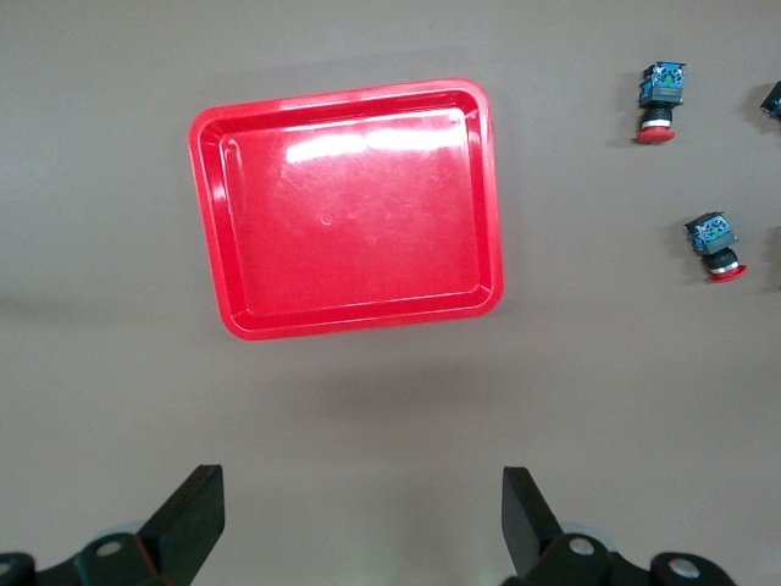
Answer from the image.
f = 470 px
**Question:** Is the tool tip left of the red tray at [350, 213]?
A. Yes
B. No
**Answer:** B

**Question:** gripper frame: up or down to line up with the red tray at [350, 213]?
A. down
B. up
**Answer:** B

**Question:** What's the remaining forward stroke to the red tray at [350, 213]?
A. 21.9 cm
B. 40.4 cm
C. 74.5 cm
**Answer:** B

